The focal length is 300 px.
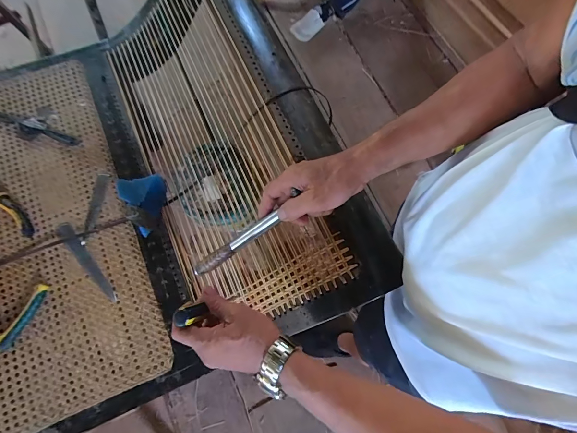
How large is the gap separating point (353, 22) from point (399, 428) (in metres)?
1.750

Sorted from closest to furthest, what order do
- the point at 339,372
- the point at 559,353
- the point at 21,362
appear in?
the point at 559,353 → the point at 339,372 → the point at 21,362

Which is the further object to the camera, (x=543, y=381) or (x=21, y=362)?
(x=21, y=362)

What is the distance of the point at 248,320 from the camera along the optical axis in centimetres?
36.1

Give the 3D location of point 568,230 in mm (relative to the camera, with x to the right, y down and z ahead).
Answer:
(185, 9, 200)

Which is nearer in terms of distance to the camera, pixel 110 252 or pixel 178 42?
pixel 110 252

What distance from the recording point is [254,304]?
1.640 feet

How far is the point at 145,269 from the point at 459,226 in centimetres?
50.3

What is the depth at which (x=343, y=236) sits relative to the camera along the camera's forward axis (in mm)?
433

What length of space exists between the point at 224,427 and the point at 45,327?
87.8 cm

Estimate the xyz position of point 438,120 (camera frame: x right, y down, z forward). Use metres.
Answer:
(0.172, -0.110, 0.347)

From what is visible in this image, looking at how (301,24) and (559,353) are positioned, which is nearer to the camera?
(559,353)

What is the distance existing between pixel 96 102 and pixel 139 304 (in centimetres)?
45.3

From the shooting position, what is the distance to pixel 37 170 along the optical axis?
0.598 m

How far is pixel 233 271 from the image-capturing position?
0.516m

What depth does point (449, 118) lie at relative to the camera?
34.7cm

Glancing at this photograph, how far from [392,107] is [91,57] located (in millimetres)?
1262

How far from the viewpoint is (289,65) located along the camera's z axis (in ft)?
1.755

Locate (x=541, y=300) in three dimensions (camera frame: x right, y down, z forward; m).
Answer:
(0.184, 0.061, 0.220)

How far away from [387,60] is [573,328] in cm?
160.1

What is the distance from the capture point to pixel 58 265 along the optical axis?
0.542 metres

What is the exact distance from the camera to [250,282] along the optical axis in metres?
0.504

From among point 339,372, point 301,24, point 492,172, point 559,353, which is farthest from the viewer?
point 301,24
